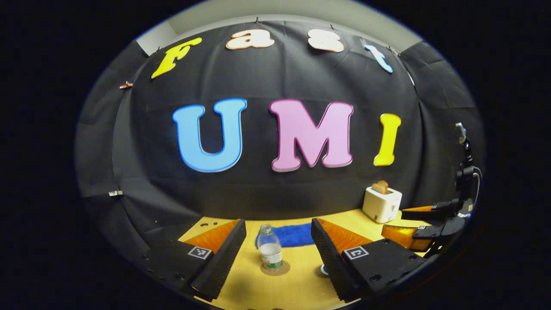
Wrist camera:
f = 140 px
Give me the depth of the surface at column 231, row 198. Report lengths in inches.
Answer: 22.8 in
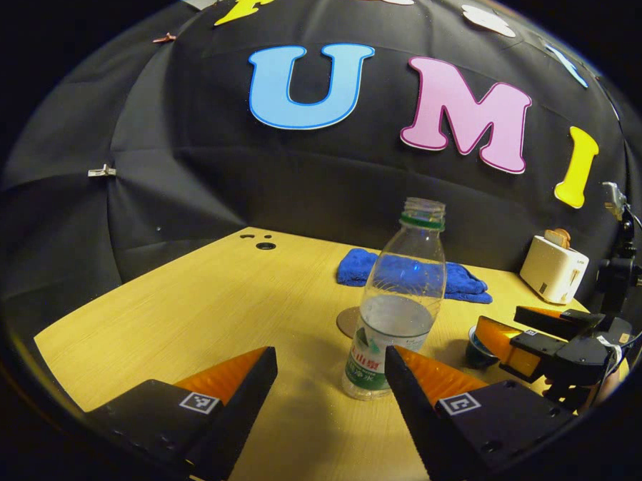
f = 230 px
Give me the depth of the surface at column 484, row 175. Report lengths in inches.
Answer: 18.0 in
